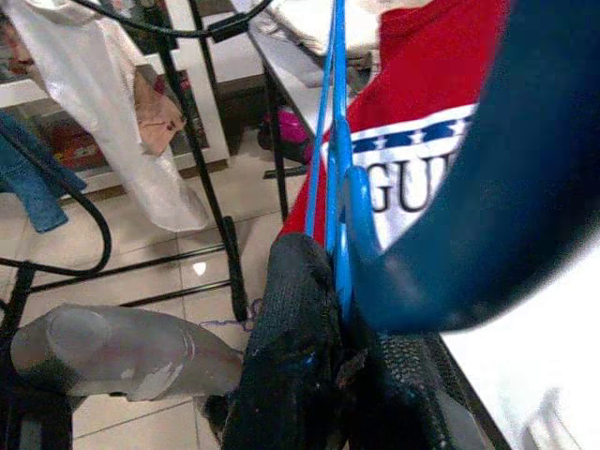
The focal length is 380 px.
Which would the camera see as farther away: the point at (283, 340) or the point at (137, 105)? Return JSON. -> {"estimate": "point at (137, 105)"}
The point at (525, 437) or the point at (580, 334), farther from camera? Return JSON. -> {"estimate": "point at (580, 334)"}
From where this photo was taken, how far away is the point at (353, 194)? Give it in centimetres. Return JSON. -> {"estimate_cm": 7.8}
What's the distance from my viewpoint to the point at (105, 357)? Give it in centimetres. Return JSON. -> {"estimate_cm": 41.8}
